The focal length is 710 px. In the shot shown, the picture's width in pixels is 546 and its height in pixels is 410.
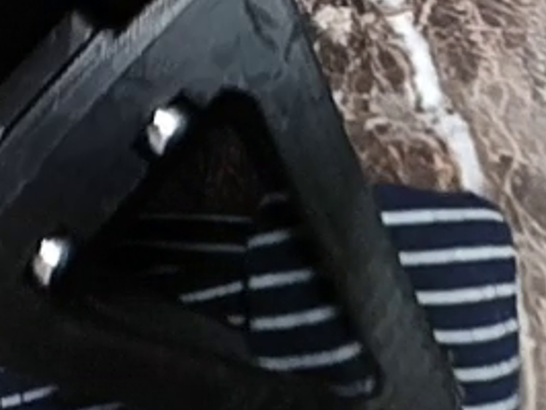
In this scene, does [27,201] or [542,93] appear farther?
[542,93]

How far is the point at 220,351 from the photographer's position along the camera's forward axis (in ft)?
0.317

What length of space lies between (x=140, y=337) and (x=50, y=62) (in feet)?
0.119

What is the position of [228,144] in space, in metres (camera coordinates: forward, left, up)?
(0.157, 0.010, 0.013)

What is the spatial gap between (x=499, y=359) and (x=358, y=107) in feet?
0.214

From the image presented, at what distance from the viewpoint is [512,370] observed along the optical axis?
109mm

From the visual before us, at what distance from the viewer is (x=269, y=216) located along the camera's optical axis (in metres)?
0.110

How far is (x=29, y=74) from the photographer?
0.258 feet

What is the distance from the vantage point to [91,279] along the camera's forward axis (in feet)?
0.305

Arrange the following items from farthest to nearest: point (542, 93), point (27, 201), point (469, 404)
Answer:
point (542, 93) > point (469, 404) > point (27, 201)

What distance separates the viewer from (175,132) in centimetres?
8.4

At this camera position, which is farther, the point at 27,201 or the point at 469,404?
the point at 469,404

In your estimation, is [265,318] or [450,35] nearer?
[265,318]

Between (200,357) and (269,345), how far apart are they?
0.016 meters

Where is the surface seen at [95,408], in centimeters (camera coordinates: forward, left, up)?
(13.5, 3.6, -4.0)

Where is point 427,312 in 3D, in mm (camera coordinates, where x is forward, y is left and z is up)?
(108, -24, -17)

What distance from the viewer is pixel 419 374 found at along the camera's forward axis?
102 mm

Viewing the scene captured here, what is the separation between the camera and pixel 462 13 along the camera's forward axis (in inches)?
5.82

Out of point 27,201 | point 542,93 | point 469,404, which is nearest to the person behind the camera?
point 27,201

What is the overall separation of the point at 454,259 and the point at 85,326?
0.059 meters

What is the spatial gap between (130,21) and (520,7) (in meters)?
0.099

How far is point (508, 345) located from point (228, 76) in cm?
6.4

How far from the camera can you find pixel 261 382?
0.313 feet
